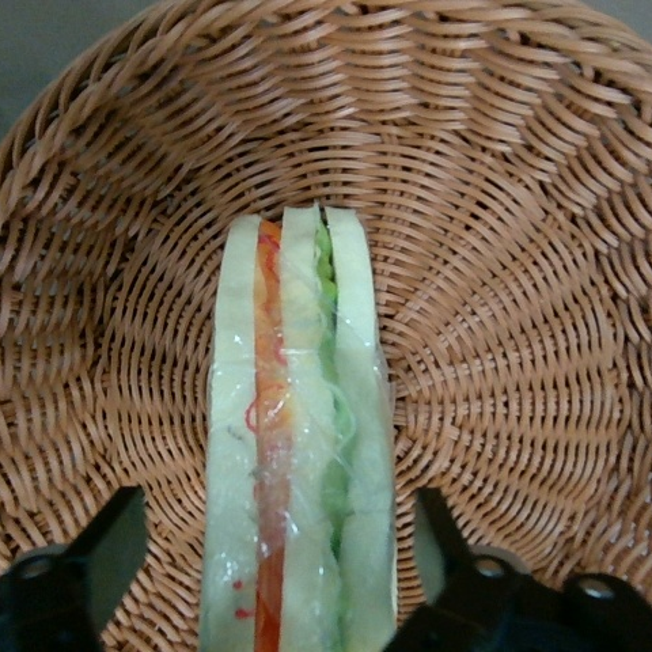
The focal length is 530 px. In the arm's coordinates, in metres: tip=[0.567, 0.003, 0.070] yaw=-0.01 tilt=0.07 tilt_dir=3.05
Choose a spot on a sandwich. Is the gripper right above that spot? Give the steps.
Sandwich: pixel (299, 503)
Where the gripper would land: (283, 501)
Offset right in the picture ≈ 0.009 m
Offset up in the picture ≈ 0.016 m
Picture right, in the arm's axes = (cos(yaw), sin(yaw)) = (cos(-0.01), sin(-0.01)) = (1.000, -0.010)
Picture up, in the arm's axes = (-sin(yaw), cos(yaw)) = (0.010, 1.000)
Move = offset right * picture right + offset up * picture up = 0.009 * (1.000, -0.010) + 0.016 * (0.010, 1.000) = (0.009, 0.016) m
New position = tip + move = (0.567, 0.003) + (0.009, 0.016) = (0.576, 0.019) m
Distance to move = sqrt(0.009^2 + 0.016^2) = 0.018 m
Lined up (within 0.02 m)? 0.018 < 0.02, so yes
